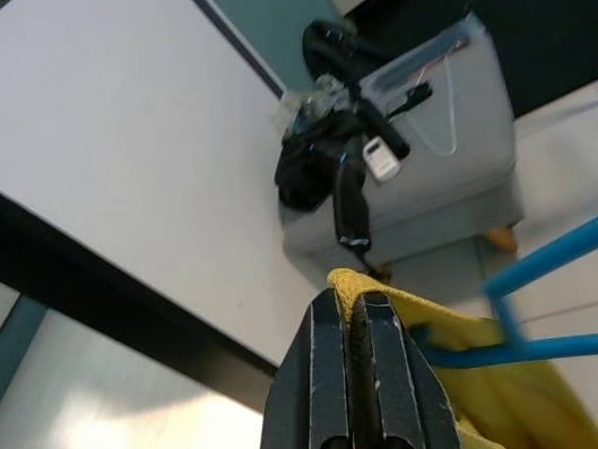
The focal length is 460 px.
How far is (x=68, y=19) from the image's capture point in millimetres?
827

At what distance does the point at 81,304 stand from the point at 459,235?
72.0cm

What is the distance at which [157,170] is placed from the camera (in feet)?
2.788

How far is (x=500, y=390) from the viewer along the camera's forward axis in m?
0.109

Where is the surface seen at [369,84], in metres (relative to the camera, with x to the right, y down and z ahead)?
(0.170, -0.341, 1.126)

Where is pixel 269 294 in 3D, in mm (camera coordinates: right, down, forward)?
(-61, 145, 945)

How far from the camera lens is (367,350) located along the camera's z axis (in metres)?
0.082

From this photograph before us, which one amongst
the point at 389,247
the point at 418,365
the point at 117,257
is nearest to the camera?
the point at 418,365

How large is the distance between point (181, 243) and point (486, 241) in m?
0.685

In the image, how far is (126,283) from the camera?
2.380ft

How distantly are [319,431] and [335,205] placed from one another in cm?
86.9

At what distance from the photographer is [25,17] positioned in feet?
2.508

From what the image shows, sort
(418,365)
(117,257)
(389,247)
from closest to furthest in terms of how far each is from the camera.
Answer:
1. (418,365)
2. (117,257)
3. (389,247)

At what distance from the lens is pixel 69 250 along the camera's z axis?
0.680 metres

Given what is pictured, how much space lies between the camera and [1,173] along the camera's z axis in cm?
63.9

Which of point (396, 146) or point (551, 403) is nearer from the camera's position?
point (551, 403)

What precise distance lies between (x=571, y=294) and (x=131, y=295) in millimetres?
818

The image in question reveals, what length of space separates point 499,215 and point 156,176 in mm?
655

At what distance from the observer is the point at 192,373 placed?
0.881m

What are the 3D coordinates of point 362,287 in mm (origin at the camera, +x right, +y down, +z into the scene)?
(14, 14, 102)

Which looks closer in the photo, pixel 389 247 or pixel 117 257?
pixel 117 257
